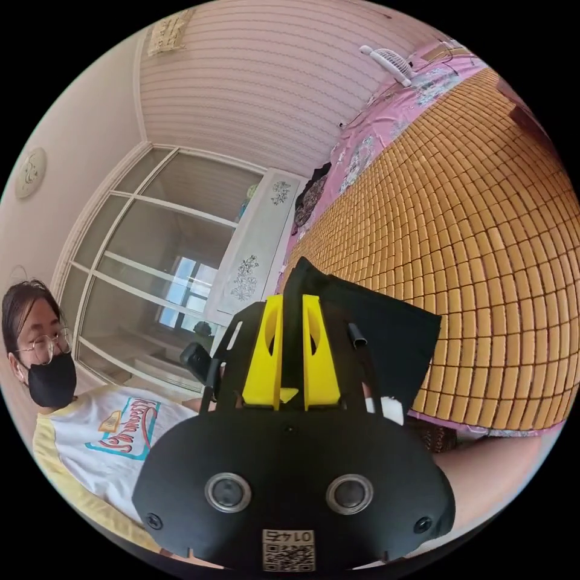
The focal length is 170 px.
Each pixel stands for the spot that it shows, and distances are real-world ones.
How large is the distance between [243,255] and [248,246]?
0.102 metres

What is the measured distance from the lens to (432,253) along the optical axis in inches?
10.09

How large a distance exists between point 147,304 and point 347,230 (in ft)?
5.817

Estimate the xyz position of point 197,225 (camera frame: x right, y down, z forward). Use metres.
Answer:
(-0.985, -0.722, 1.525)

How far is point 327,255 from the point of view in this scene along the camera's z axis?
0.726m

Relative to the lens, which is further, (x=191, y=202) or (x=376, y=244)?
(x=191, y=202)

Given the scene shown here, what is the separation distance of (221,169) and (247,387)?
2.477 meters

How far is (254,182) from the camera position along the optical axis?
5.971 feet

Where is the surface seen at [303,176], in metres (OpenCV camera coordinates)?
(0.150, -1.511, 1.850)

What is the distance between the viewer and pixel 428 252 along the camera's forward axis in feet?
0.874

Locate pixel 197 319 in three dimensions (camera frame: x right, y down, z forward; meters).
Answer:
(-0.894, 0.228, 1.453)

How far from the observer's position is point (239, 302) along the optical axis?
1.425 meters

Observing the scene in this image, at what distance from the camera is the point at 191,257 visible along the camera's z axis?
147.3cm

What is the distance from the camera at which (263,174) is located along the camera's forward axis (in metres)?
1.843

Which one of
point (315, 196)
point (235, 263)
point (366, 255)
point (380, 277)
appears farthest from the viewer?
point (235, 263)

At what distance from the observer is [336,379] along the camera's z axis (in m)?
0.064

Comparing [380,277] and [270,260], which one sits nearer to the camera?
[380,277]

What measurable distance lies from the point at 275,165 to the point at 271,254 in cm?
126.1

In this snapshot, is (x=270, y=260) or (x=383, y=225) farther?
(x=270, y=260)

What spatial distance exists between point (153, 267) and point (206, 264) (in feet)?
1.852

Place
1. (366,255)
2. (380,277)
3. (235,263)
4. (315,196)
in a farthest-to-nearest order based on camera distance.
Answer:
(235,263)
(315,196)
(366,255)
(380,277)

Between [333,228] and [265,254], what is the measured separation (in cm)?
91.4

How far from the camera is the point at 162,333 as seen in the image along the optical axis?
1319 millimetres
